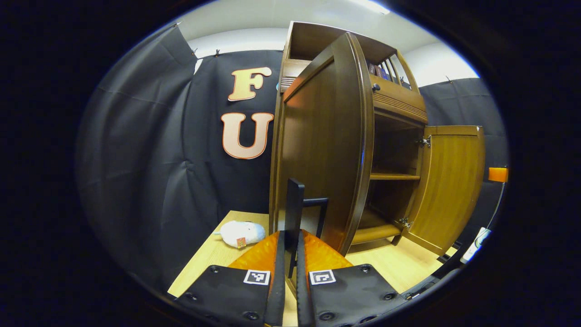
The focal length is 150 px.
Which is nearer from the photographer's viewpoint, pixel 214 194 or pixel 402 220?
pixel 402 220

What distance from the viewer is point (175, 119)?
2.087 ft

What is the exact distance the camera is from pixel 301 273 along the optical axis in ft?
0.21

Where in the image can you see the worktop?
(390, 264)

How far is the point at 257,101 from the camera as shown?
30.87 inches

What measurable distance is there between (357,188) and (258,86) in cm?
93.0

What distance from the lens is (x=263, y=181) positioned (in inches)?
33.13

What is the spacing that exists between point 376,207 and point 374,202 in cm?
3.8

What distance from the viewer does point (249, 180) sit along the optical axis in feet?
2.77

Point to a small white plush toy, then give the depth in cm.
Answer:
(240, 233), 46.9 cm

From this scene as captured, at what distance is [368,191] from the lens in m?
0.77

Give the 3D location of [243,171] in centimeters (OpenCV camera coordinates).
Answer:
(-28.4, 3.7, 83.5)

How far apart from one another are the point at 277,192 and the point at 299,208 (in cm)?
27.0

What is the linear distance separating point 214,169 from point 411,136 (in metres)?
1.09

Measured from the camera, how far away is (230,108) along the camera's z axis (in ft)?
2.57

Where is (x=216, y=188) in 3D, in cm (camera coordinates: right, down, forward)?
(-48.6, 16.5, 85.4)

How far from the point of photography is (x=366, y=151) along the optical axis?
120 millimetres

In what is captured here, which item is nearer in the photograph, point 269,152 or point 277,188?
point 277,188
